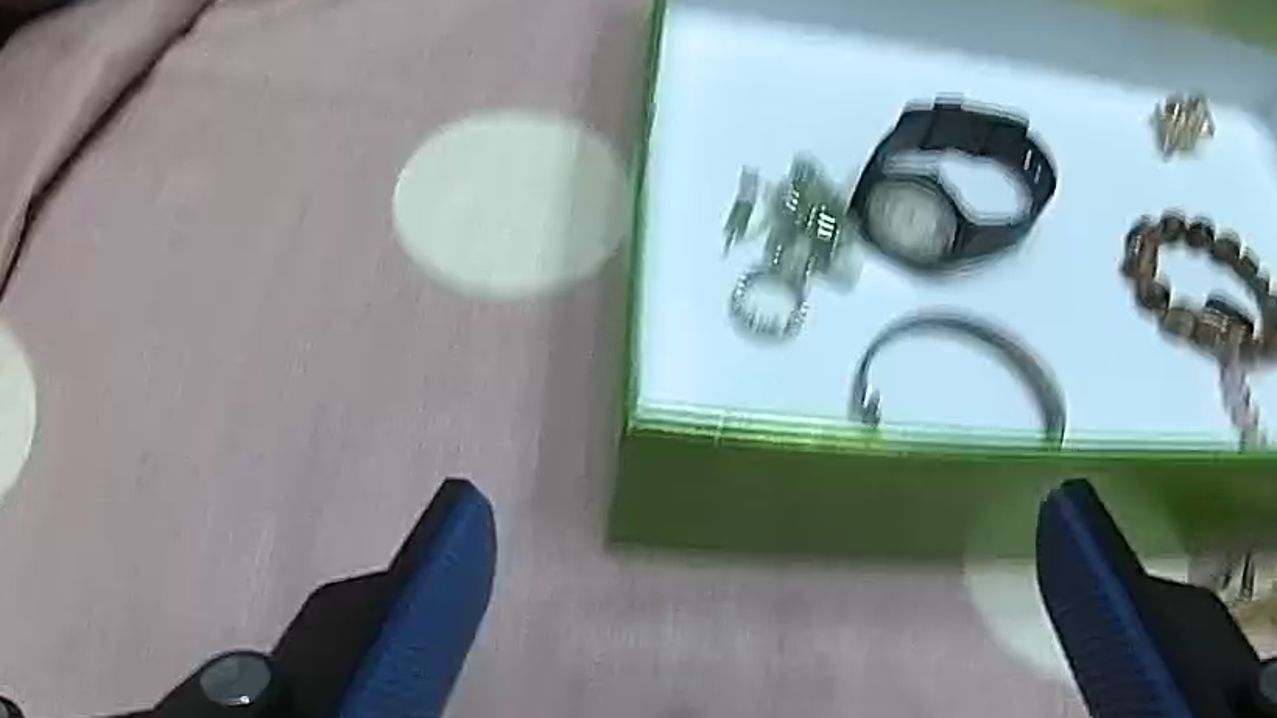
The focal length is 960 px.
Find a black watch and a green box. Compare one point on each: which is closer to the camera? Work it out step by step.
Black watch: pixel (904, 207), depth ≈ 28.0 cm
Green box: pixel (696, 482), depth ≈ 18.6 cm
Comparison: 18.6 < 28.0
Closer: green box
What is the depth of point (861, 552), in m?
0.225
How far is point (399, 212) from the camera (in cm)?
26.8
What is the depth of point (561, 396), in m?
0.246
